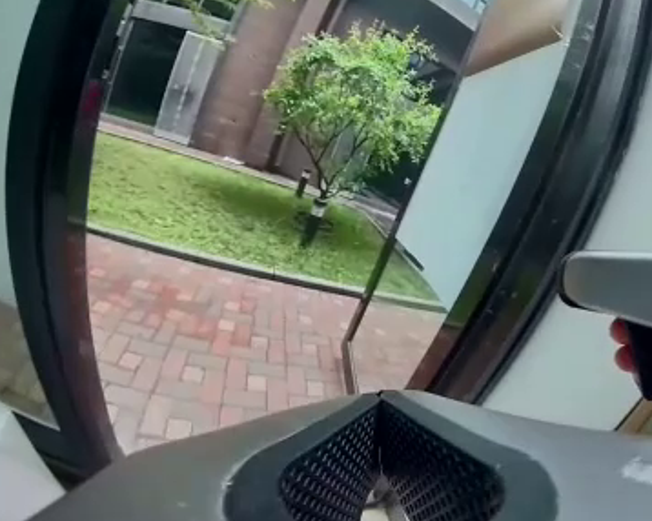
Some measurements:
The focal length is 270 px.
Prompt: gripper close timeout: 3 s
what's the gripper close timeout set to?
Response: The gripper close timeout is 3 s.

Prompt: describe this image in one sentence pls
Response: A wrist or gripper camera looks out through a dark-framed doorway onto a brick-paved path, a lawn and a small leafy tree in front of a building.

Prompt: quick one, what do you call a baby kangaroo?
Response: A joey

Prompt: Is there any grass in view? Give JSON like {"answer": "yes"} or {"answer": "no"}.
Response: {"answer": "yes"}

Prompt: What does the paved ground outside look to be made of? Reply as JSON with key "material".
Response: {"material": "brick or block pavers"}

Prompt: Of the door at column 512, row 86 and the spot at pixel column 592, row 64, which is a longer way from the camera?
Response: the door at column 512, row 86

